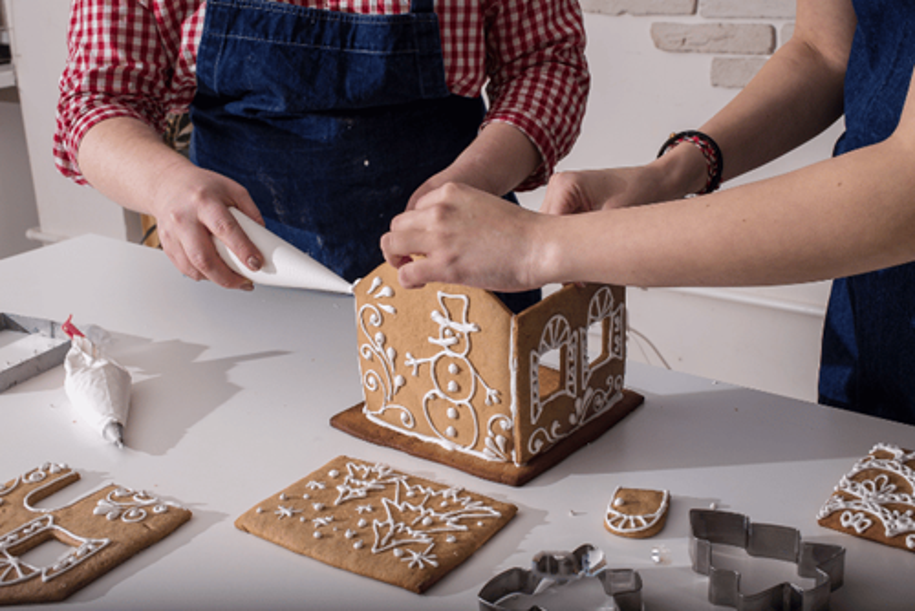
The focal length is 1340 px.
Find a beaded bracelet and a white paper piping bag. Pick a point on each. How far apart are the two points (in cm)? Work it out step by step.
Beaded bracelet: at (707, 154), depth ≈ 102.2 cm
White paper piping bag: at (280, 262), depth ≈ 92.8 cm
Gap across the image ≈ 32.5 cm
Depth gap = 102.2 − 92.8 = 9.4 cm
Total distance = √(gap across the image² + depth gap²) = √(32.5² + 9.4²) = 33.8 cm
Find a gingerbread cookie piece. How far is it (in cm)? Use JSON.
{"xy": [379, 522], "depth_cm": 82.5}
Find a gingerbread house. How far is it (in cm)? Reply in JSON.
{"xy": [487, 374], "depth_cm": 88.9}
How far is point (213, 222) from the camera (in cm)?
93.5
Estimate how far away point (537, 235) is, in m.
0.829
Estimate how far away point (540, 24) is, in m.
1.120
